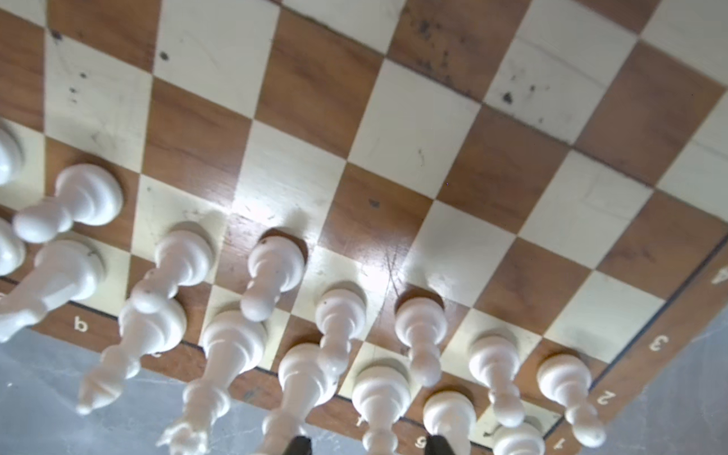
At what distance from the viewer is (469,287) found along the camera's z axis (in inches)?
4.46

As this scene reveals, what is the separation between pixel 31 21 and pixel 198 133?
0.043m

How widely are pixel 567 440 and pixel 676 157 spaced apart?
100 mm

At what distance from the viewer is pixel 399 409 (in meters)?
0.129

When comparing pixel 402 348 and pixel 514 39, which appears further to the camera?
pixel 402 348

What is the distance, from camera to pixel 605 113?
92 mm

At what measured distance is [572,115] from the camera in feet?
0.303

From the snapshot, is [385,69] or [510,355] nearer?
[385,69]

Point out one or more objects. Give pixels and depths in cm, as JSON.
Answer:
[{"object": "board", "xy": [423, 87], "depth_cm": 9.2}]

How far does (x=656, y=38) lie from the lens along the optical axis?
0.280 feet

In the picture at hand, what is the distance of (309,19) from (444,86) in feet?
0.113

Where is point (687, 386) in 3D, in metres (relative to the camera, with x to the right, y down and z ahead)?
(0.126, 0.058, 0.144)

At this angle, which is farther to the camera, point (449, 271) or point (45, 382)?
point (45, 382)

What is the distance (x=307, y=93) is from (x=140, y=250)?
6.8 centimetres

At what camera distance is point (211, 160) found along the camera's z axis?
102 mm

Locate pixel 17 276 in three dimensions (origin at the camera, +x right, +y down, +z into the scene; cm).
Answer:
(-11.1, 1.5, 12.2)

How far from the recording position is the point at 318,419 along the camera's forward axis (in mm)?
141

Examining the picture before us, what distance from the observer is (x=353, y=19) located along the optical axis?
3.44 inches
